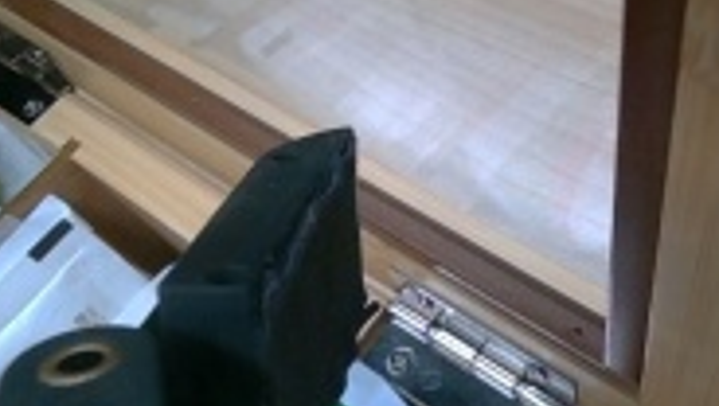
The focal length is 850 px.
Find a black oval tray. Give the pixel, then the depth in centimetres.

Black oval tray not visible

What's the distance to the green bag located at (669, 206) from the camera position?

Green bag not visible

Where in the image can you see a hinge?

(474, 368)

